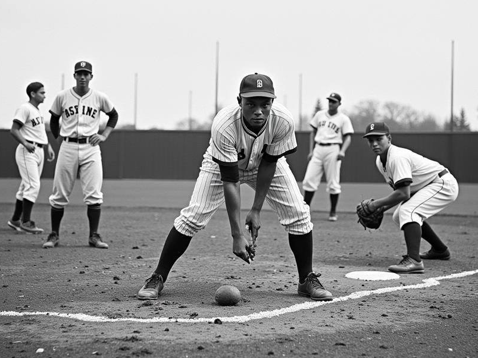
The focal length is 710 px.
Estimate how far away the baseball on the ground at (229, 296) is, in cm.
535.5
